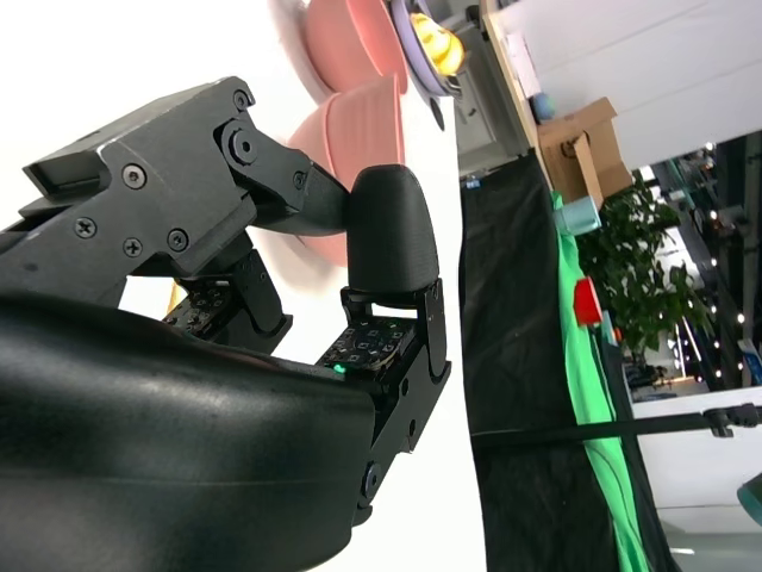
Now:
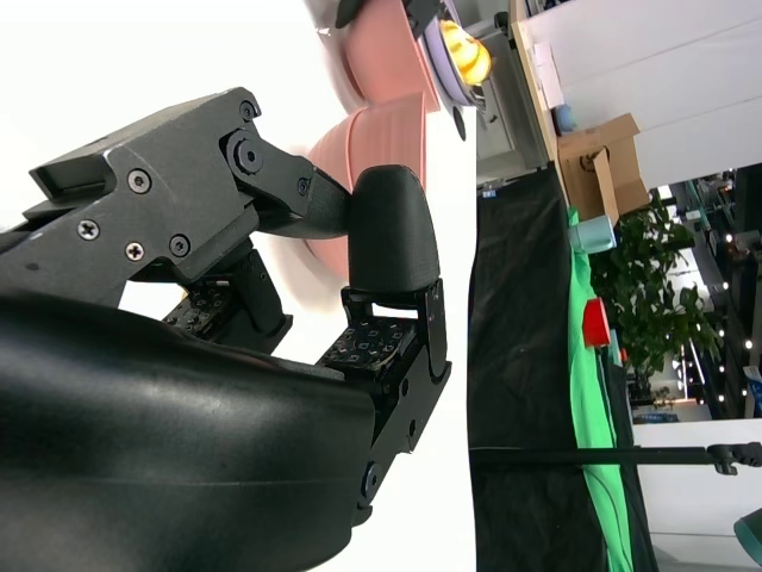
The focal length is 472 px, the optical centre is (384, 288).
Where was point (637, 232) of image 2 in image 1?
[623, 215]
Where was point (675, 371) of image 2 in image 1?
[671, 350]
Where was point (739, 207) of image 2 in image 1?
[722, 184]
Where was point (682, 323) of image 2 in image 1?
[674, 301]
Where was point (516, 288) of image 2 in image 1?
[506, 274]
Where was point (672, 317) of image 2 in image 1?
[663, 296]
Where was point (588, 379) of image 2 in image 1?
[583, 358]
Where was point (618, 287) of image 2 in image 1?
[608, 271]
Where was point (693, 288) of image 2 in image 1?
[682, 266]
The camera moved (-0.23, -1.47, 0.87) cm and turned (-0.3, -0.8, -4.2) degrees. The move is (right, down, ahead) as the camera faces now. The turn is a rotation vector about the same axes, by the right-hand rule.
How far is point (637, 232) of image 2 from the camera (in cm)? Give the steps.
Same point in image 1: (623, 215)
Lens distortion: small
Without the rotation = (623, 215) rotated by (0.3, 0.8, 4.2) degrees = (636, 230)
Shift in y = 230 - 232 = -2 px, too small to triangulate
Depth by eye ≈ 335.7 cm
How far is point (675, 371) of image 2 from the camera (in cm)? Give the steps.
Same point in image 1: (671, 350)
Lens distortion: small
Without the rotation = (671, 350) rotated by (0.3, 0.8, 4.2) degrees = (675, 369)
Shift in y = 369 - 371 = -2 px, too small to triangulate
Depth by eye ≈ 370.8 cm
